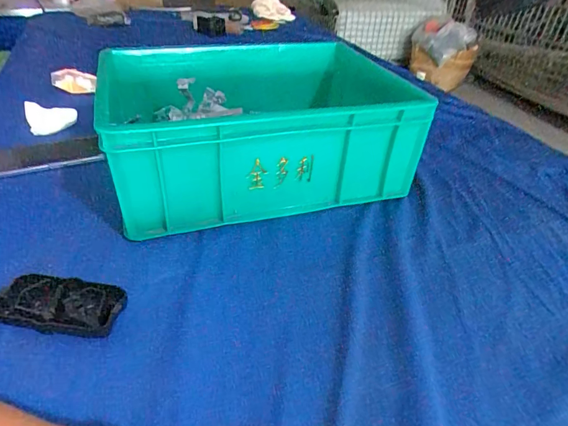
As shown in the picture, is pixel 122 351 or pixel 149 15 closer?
pixel 122 351

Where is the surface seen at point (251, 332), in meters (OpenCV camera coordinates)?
(-0.041, 0.149, 0.490)

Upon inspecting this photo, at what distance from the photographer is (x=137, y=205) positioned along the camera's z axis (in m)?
0.46

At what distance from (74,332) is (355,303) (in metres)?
0.31

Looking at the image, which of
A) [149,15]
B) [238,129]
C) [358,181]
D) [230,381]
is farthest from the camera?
[149,15]

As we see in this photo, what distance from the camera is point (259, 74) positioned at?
0.69 metres

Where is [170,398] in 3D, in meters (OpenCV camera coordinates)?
(-0.134, 0.220, 0.467)

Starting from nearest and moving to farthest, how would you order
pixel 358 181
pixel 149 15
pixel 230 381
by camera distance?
pixel 230 381
pixel 358 181
pixel 149 15

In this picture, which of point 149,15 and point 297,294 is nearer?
point 297,294

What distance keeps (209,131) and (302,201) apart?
6.68 inches

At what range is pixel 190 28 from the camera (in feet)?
4.77

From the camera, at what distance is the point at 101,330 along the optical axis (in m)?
0.37

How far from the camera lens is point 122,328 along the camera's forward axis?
47.5cm

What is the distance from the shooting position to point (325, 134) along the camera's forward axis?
0.47m

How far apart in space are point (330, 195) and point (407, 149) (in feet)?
0.39

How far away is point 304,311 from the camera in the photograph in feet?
1.62

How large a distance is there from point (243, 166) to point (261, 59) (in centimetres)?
28.5

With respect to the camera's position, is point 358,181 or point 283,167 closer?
point 283,167

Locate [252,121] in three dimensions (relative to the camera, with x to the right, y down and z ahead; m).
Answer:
(-0.033, -0.098, 0.420)

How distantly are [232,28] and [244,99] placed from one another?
3.037 feet

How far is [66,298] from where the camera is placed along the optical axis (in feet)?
1.22

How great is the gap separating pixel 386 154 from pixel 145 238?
1.073 feet

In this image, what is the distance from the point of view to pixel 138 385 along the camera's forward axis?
18.41 inches
